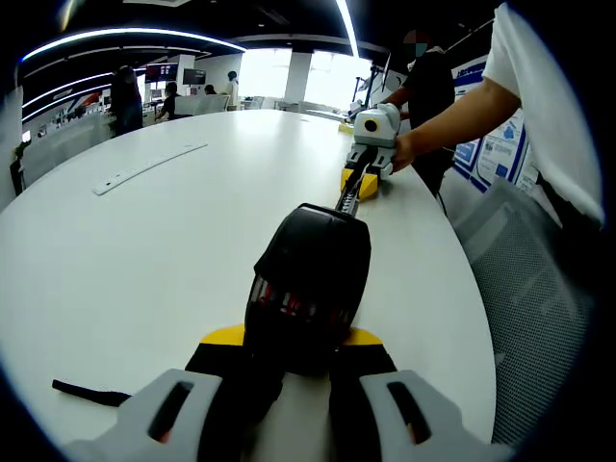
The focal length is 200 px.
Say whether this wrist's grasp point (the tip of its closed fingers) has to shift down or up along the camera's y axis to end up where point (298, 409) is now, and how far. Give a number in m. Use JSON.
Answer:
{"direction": "down", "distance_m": 0.041}

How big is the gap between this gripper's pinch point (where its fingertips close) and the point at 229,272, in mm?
78

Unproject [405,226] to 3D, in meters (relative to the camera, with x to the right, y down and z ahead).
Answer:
(0.156, -0.014, 0.270)

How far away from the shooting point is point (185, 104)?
1.321 m

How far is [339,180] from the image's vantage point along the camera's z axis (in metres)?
0.359

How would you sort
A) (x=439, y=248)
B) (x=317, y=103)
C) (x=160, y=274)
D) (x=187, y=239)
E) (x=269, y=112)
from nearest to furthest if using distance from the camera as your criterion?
(x=160, y=274) < (x=187, y=239) < (x=439, y=248) < (x=269, y=112) < (x=317, y=103)

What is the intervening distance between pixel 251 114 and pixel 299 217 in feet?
4.228

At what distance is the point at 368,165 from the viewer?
33.6 centimetres

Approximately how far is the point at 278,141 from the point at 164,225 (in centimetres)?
44.8

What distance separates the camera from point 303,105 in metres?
4.436

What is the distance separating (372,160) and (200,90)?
14.668 feet

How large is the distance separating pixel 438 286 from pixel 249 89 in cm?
643.6

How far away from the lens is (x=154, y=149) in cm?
38.0

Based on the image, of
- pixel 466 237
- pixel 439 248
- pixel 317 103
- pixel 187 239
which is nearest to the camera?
pixel 187 239

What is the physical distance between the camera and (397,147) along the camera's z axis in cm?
33.5

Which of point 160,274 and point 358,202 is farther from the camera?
point 358,202

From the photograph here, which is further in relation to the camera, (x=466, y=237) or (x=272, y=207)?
(x=466, y=237)

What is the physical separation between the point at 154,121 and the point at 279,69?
384.1cm

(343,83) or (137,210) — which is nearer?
(137,210)

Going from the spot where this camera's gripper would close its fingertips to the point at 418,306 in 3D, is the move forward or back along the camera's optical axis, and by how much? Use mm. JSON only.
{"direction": "forward", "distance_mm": 42}

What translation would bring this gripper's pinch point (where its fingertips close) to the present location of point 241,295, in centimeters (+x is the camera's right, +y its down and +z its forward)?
(-4.6, -1.5, 2.5)

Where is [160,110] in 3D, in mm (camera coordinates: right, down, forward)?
(-2329, -2112, 2303)

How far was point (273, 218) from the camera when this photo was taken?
8.92 inches

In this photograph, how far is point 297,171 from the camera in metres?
0.356

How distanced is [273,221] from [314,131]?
2.409 feet

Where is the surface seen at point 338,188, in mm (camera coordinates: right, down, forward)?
(65, -80, 328)

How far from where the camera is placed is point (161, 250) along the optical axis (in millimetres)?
156
